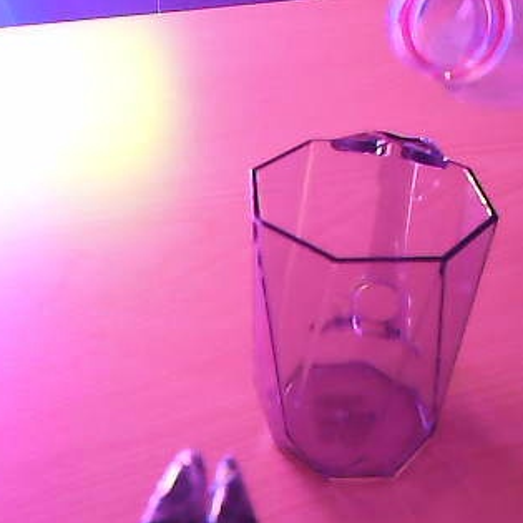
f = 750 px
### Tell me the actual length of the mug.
About 5.0 inches, I think.

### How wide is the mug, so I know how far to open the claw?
Roughly 2.8 inches.

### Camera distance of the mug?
Estimated at 8.7 inches.

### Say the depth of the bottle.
The camera is 8.6 inches from the bottle.

